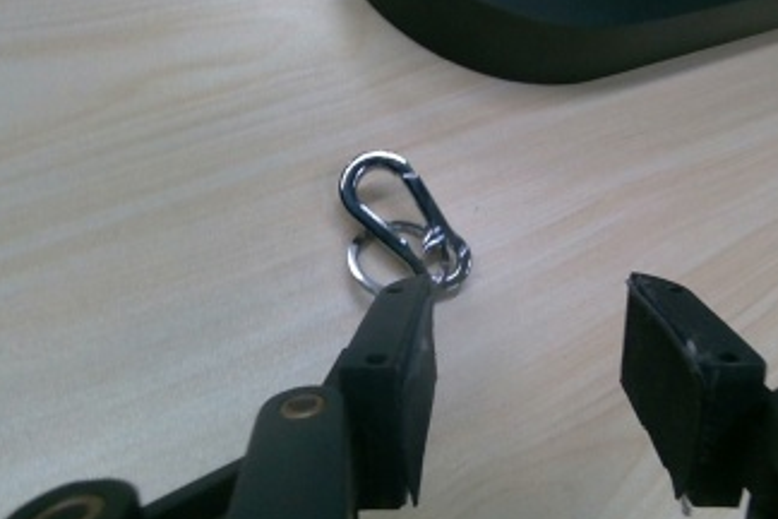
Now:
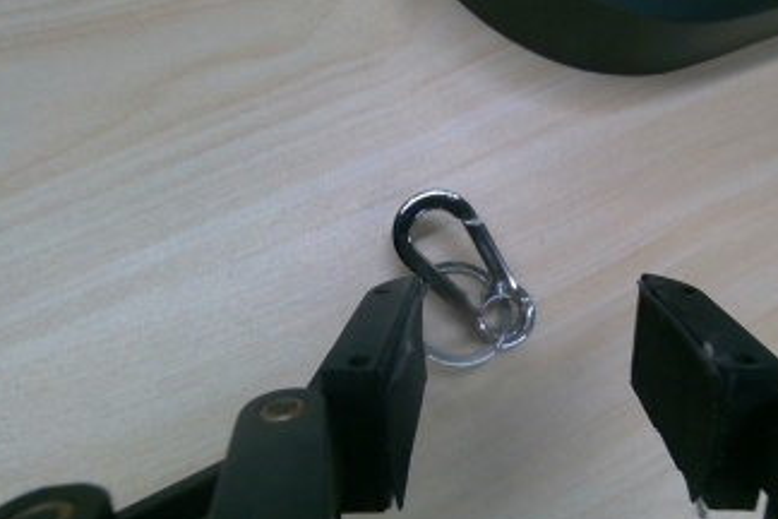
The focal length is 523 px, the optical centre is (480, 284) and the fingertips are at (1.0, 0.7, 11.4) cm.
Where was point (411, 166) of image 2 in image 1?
[358, 146]
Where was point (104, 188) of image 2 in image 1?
[83, 158]
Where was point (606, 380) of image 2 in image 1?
[545, 326]
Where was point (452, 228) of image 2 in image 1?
[396, 193]
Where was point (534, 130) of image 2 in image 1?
[465, 123]
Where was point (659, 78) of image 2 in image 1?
[570, 87]
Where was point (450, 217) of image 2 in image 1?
[392, 177]
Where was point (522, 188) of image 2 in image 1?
[456, 166]
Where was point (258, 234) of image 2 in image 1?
[221, 195]
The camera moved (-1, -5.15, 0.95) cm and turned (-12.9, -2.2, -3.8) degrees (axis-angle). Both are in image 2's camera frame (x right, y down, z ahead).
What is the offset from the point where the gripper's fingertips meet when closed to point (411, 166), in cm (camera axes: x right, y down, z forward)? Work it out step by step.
Same point in image 1: (358, 146)
Lens distortion: small
With the camera's turn undone = (358, 146) rotated by (12.9, 2.2, 3.8) degrees = (383, 3)
Parallax in y = 3 - 166 = -163 px
Pixels from centre = 3 - 284 = -281 px
Depth = (focal length * move down - pixels from centre * move ahead) / parallax = (523 * (-5.15) - (-281) * 0.95) / (-163) = (-2693.45 - (-266.95)) / (-163) = -2426.5 / (-163) = 14.9 cm
Right of the camera = (x - centre x) * depth / focal length = (411 - 480) * 14.9 / 523 = -2.0 cm
Down from the camera = (y - centre y) * depth / focal length = (166 - 284) * 14.9 / 523 = -3.4 cm
Offset = (right, down, depth) - fingertips = (-2.0, -3.4, 14.9) - (1.0, 0.7, 11.4) = (-3.0, -4.1, 3.5) cm
Between the fingers? no
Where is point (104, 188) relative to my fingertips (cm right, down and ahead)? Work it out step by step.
Same point in image 1: (83, 158)
Lens distortion: small
With the camera's turn undone = (83, 158) rotated by (12.9, 2.2, 3.8) degrees = (94, 2)
Parallax in y = 2 - 188 = -186 px
Pixels from centre = 2 - 284 = -282 px
Depth = (focal length * move down - pixels from centre * move ahead) / parallax = (523 * (-5.15) - (-282) * 0.95) / (-186) = (-2693.45 - (-267.9)) / (-186) = -2425.55 / (-186) = 13.0 cm
Right of the camera ~ -9.5 cm
Down from the camera ~ -2.4 cm
Offset = (right, down, depth) - fingertips = (-9.5, -2.4, 13.0) - (1.0, 0.7, 11.4) = (-10.5, -3.1, 1.6) cm
Between the fingers? no
